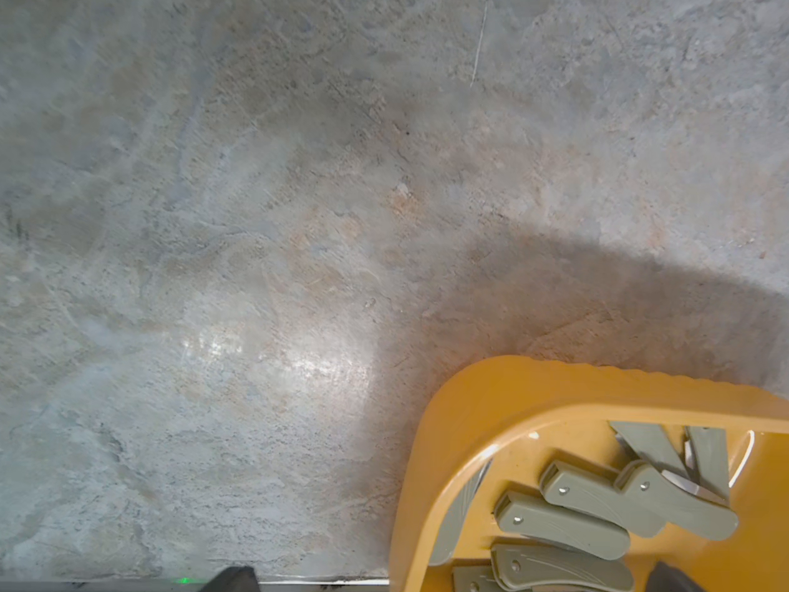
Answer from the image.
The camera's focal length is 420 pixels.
From the tips of the fingers, how far is it to the yellow tray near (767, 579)?
249 mm.

